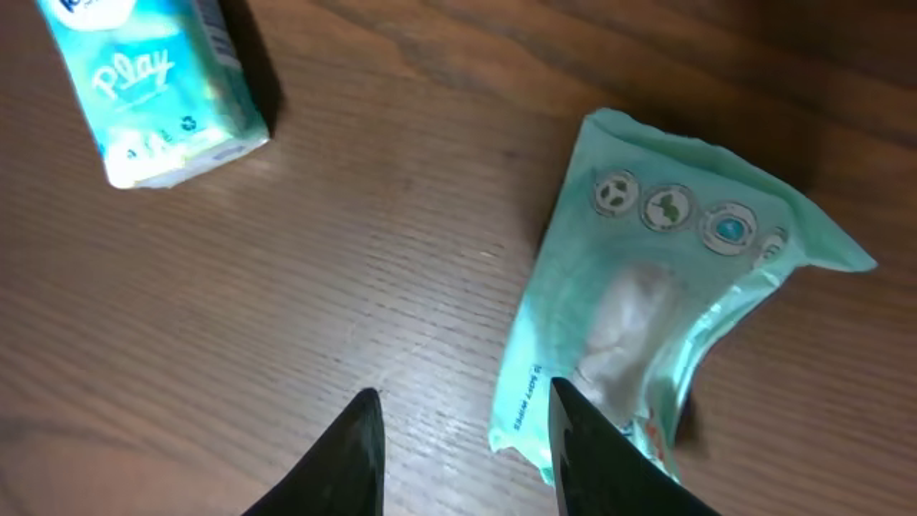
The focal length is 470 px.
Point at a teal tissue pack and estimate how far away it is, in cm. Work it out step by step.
Location: (158, 86)
Edge pixels: (79, 103), (231, 42)
Size in pixels = sqrt((231 - 79)^2 + (103 - 42)^2) = 164 px
Actual size ≈ 5.4 cm
Depth = focal length * actual size / size in pixels = 470 * 5.4 / 164 = 15.5 cm
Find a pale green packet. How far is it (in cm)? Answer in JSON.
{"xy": [645, 314], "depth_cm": 12.4}
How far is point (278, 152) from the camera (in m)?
0.177
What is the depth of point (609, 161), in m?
0.135
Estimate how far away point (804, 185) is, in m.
0.143
